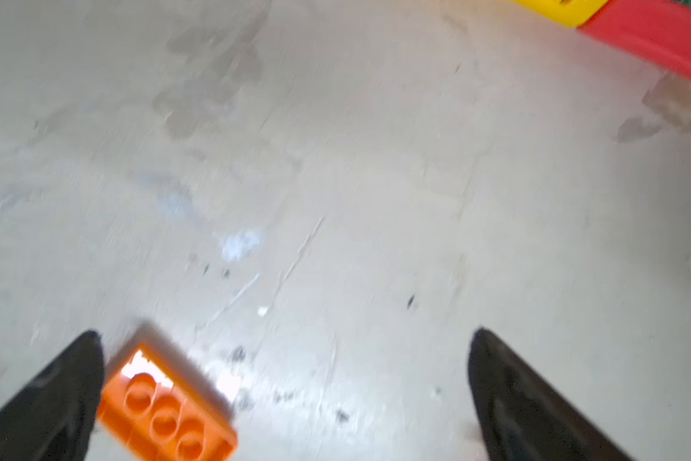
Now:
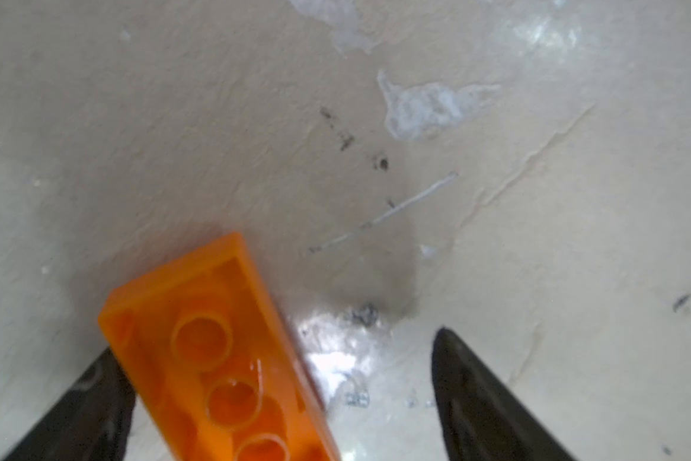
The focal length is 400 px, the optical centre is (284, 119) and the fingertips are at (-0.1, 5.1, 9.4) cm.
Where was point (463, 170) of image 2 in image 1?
[267, 266]
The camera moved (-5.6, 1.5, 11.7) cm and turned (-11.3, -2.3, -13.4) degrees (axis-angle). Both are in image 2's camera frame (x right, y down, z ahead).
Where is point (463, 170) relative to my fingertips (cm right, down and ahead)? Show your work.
Match in image 1: (267, 266)
Lens distortion: small
With the camera's turn undone = (267, 266) rotated by (11.3, 2.3, 13.4) degrees = (260, 176)
Parallax in x = 260 - 463 = -203 px
Pixels from centre = 260 - 284 = -24 px
Depth = (focal length * move right - pixels from centre * move ahead) / parallax = (400 * (-5.6) - (-24) * 11.7) / (-203) = (-2240 - (-280.8)) / (-203) = -1959.2 / (-203) = 9.7 cm
Right of the camera = (x - centre x) * depth / focal length = (463 - 284) * 9.7 / 400 = 4.3 cm
Down from the camera = (y - centre y) * depth / focal length = (170 - 119) * 9.7 / 400 = 1.2 cm
Offset = (right, down, depth) - fingertips = (4.3, 1.2, 9.7) - (-0.1, 5.1, 9.4) = (4.4, -3.9, 0.3) cm
Is that point where the fingertips would close? no
